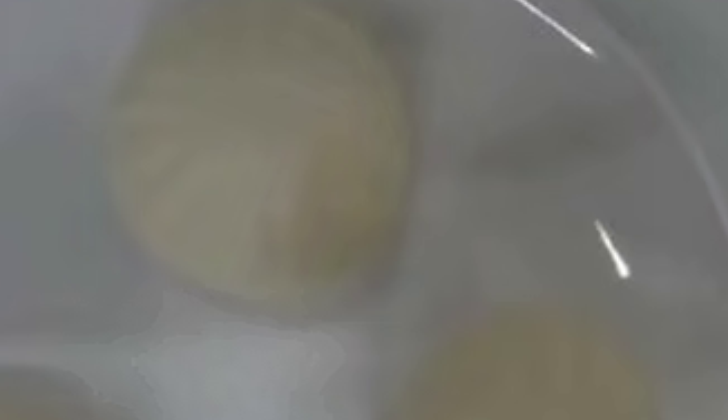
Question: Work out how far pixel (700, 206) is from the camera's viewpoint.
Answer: Estimated at 21.9 cm.

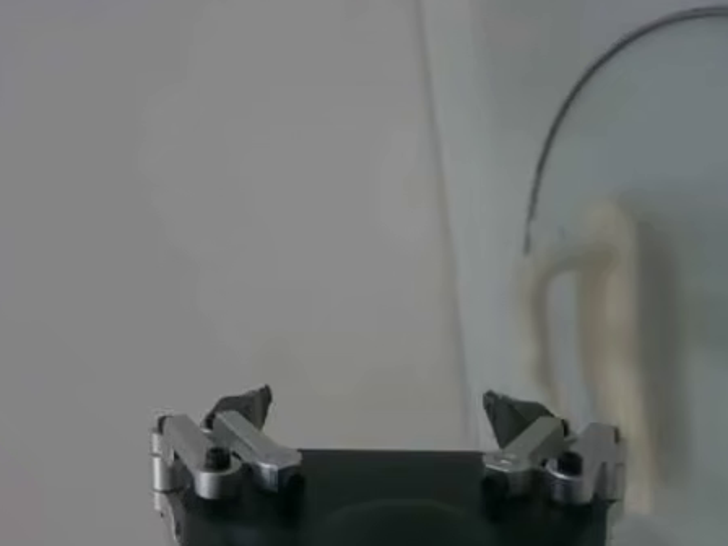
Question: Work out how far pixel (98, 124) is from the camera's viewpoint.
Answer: Estimated at 55.9 cm.

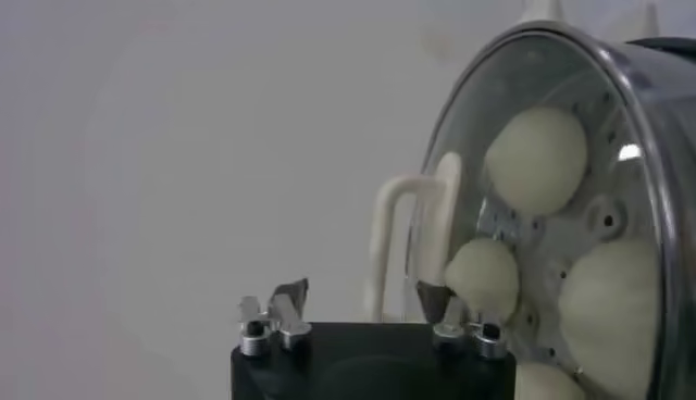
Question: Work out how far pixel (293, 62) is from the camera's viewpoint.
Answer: Estimated at 56.4 cm.

